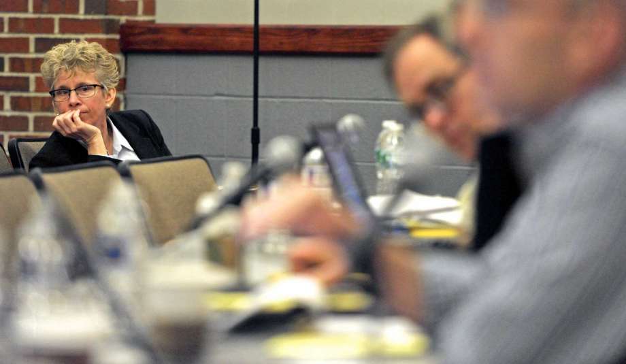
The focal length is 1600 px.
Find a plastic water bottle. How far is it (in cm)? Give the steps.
Pixel: (122, 243)
Edges: (118, 183), (130, 308)
Span in the image = sqrt((130 - 118)**2 + (308 - 183)**2) = 126 px
True span ~ 19.7 cm
Distance from the camera = focal length * true span / span in the image = 1600 * 19.7 / 126 = 250.2 cm
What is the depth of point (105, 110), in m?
4.90
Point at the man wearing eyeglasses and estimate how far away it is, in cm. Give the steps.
Pixel: (455, 117)
Edges: (414, 25), (502, 223)
Span in the image = sqrt((502 - 414)**2 + (223 - 25)**2) = 217 px
True span ~ 44.6 cm
Distance from the camera = focal length * true span / span in the image = 1600 * 44.6 / 217 = 328.8 cm
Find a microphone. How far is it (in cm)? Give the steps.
Pixel: (272, 165)
Edges: (190, 228), (298, 141)
Span in the image = sqrt((298 - 190)**2 + (228 - 141)**2) = 139 px
True span ~ 23.6 cm
Distance from the camera = focal length * true span / span in the image = 1600 * 23.6 / 139 = 271.7 cm
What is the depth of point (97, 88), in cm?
487.4
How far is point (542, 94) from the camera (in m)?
2.13
